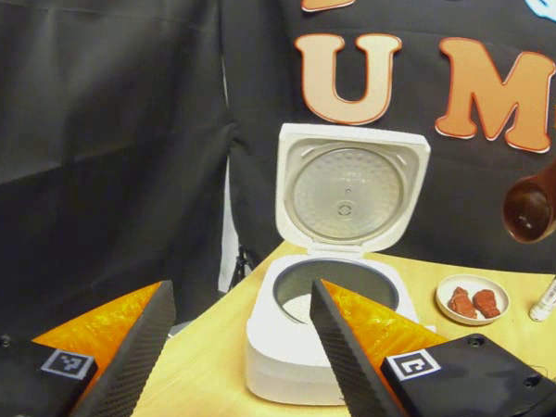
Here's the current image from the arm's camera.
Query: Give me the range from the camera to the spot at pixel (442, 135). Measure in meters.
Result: 0.708 m
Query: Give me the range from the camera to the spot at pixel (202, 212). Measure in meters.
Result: 1.095 m
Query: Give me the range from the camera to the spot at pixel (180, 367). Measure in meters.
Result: 0.427 m
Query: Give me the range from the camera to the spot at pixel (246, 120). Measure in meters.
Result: 1.070 m
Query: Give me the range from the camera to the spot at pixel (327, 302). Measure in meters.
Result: 0.130 m
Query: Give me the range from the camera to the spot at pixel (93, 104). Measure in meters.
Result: 0.536 m
